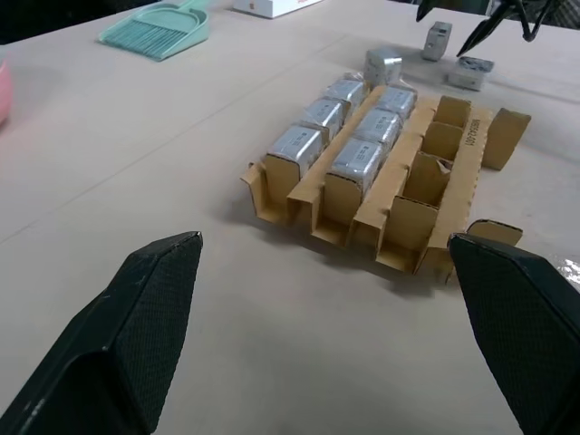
<question>distance camera point (401, 93)
A) 189 mm B) 296 mm</question>
<answer>B</answer>
<question>Is point (159, 153) in front of point (273, 238), as seen from the camera?
A) Yes B) No</question>
<answer>B</answer>
<question>Under 100 mm from the camera, point (157, 150)?
A) No B) Yes</question>
<answer>A</answer>
<question>closer to camera: point (265, 29) or point (419, 223)?
A) point (265, 29) B) point (419, 223)</question>
<answer>B</answer>
<question>Tell me the distance between the camera and point (555, 300).
A) 117 mm B) 63 mm</question>
<answer>B</answer>
<question>How far off is point (273, 238) from point (419, 223)?
A) 90 mm B) 62 mm</question>
<answer>A</answer>
